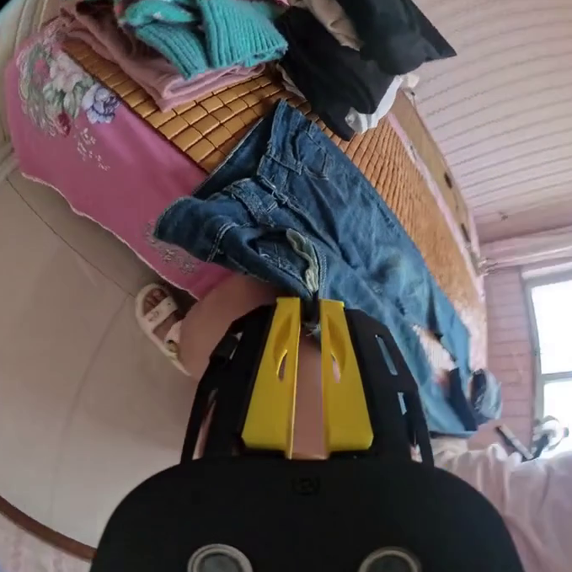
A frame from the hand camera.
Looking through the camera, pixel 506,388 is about 1.49 m away.
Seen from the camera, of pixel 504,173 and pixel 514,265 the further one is pixel 514,265.
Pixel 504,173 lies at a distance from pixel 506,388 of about 2.35 m.
